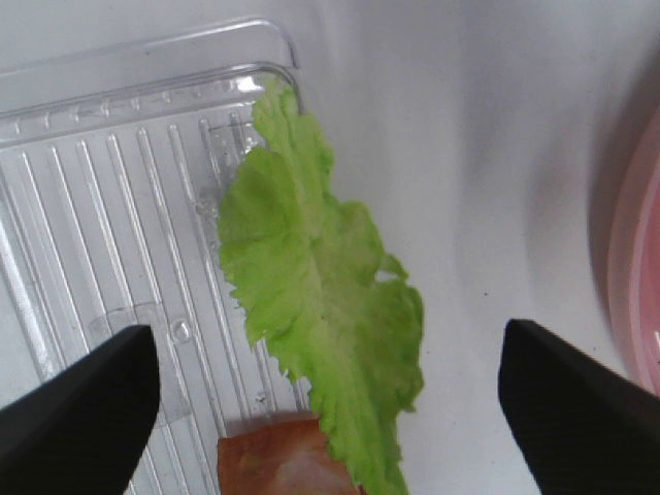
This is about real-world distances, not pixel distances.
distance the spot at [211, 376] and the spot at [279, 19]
Around 13.8 centimetres, point to point.

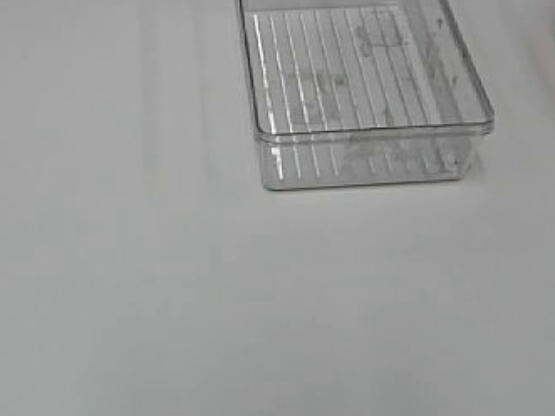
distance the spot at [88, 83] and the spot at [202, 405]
Around 24.4 centimetres, point to point.

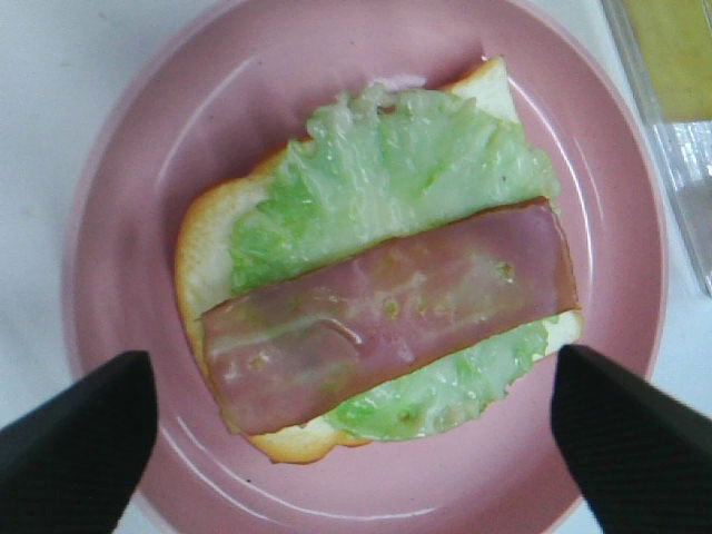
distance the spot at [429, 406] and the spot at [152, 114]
Around 12.7 centimetres, point to point.

